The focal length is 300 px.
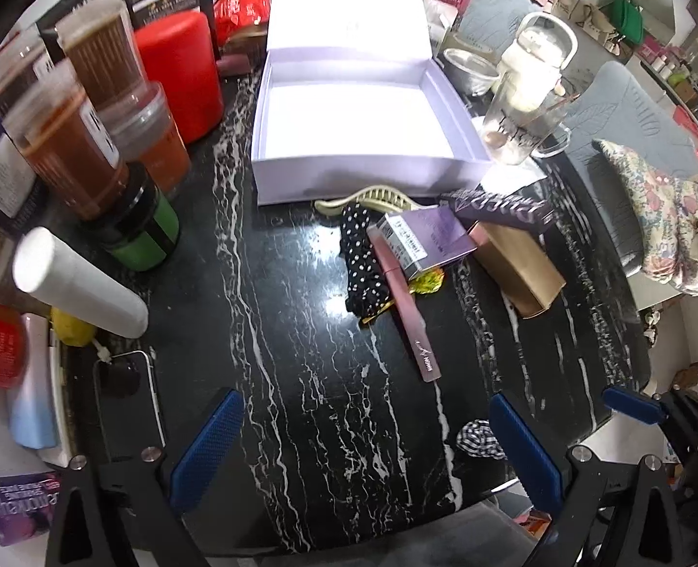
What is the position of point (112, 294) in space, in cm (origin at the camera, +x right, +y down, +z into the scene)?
(-17.3, 0.5, 16.7)

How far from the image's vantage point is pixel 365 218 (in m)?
0.24

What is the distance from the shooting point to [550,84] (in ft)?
1.01

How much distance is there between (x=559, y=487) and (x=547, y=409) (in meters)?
0.23

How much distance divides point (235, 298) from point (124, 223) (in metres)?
0.11

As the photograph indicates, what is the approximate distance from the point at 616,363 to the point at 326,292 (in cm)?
35.6

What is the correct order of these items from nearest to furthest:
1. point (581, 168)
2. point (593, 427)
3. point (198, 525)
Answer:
point (198, 525) < point (593, 427) < point (581, 168)

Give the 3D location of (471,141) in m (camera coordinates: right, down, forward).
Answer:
(0.128, -0.153, 0.273)

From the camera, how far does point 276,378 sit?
0.699ft

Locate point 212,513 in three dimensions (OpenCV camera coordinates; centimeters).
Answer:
(-11.2, 18.0, 16.5)

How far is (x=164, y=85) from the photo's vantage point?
201mm

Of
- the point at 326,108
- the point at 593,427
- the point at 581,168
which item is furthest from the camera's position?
the point at 581,168

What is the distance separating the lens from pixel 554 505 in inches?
1.82

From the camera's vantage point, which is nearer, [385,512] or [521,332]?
[385,512]

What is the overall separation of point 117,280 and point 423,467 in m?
0.32

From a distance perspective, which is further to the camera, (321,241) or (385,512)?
(321,241)

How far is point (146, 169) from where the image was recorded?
0.618ft

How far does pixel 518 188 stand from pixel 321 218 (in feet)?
0.80

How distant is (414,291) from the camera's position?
240 millimetres

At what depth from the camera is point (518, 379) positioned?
0.23 metres

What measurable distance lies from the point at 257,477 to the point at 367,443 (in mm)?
90

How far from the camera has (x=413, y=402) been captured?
0.708 feet

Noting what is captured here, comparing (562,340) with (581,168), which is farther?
(581,168)
